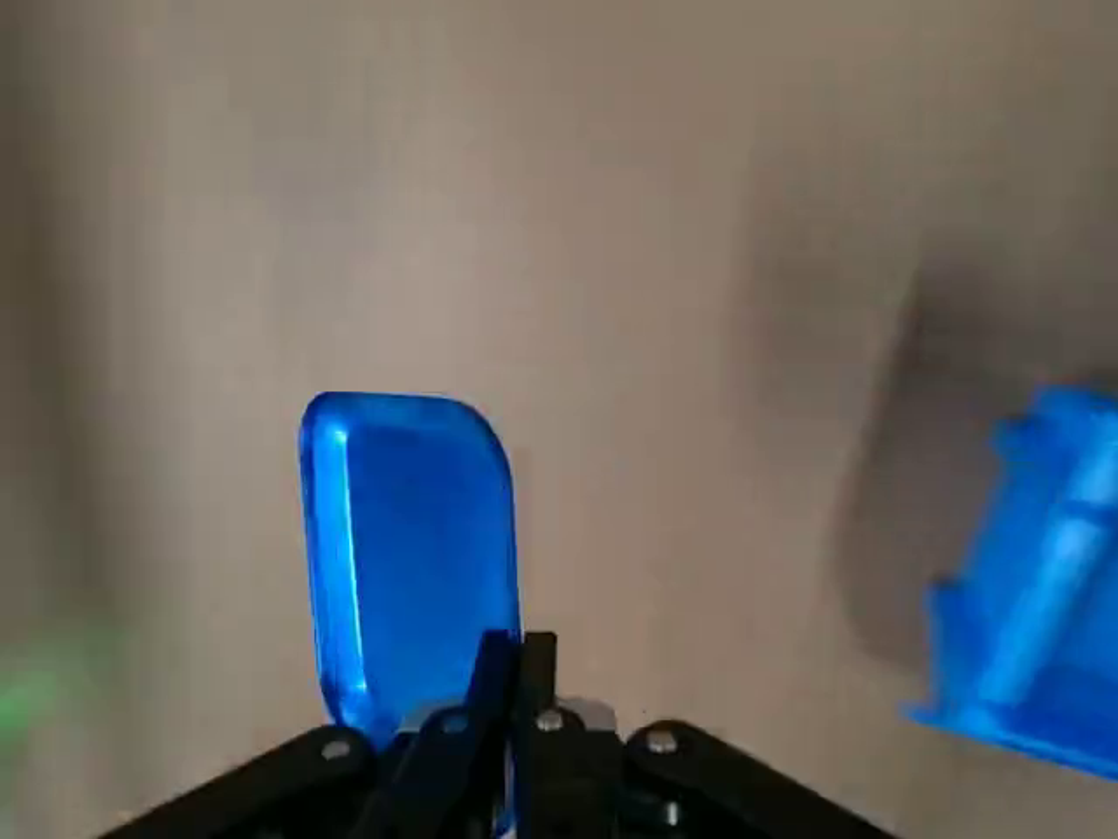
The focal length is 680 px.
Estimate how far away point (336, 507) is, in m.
0.158
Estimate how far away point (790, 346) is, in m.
0.317
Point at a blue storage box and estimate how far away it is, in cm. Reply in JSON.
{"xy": [1026, 621], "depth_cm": 25.1}
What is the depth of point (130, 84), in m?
0.375
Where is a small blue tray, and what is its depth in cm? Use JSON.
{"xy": [406, 472], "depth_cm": 15.4}
